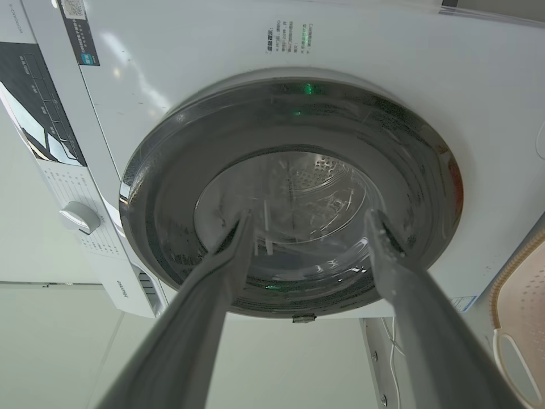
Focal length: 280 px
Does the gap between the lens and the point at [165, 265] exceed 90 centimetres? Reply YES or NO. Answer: NO
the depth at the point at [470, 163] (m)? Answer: Roughly 0.386 metres from the viewpoint.
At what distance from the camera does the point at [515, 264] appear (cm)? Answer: It's about 38.1 centimetres away.
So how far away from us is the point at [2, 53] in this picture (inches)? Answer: Estimated at 13.1 inches.
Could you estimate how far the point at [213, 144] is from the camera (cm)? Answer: Roughly 32.3 centimetres from the viewpoint.
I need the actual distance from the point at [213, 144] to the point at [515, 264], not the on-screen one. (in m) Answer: I'd say 0.464 metres.
